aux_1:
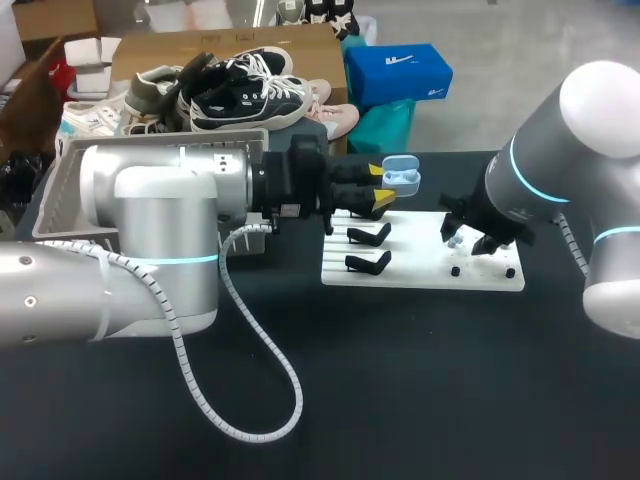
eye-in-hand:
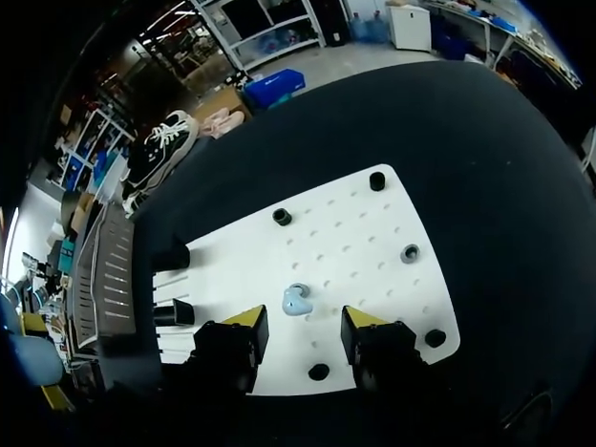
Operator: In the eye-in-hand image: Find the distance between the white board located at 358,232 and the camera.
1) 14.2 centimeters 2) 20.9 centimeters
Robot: 1
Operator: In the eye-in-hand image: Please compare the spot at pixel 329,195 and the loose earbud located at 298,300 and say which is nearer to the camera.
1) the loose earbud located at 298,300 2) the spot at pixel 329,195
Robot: 1
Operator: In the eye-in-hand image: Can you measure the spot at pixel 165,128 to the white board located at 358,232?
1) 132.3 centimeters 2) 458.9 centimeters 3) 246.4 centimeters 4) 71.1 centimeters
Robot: 4
